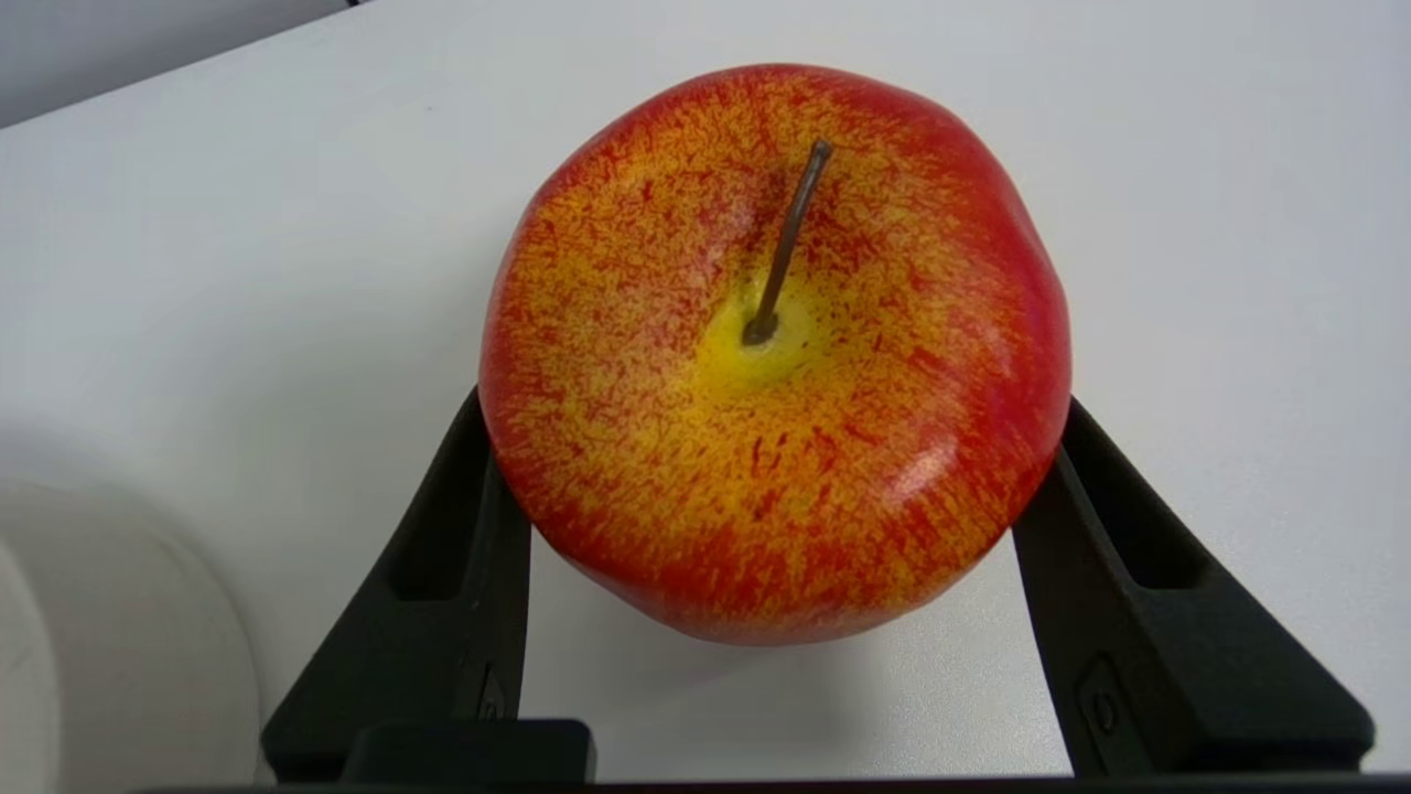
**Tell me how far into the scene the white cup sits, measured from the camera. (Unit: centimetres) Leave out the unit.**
11.3

